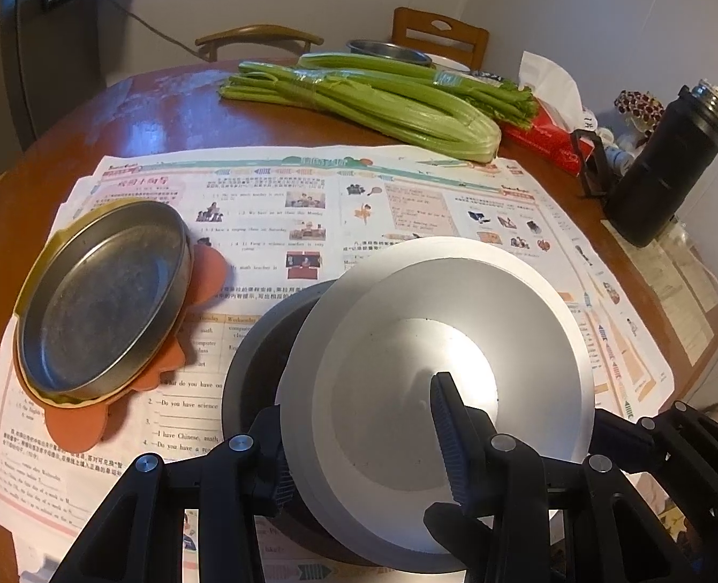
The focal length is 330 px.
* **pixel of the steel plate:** [100, 298]
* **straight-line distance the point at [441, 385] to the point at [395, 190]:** 23.8 centimetres
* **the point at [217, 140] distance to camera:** 32.6 centimetres
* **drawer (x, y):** drawer not found
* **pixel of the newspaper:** [438, 196]
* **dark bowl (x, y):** [256, 357]
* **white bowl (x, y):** [393, 374]
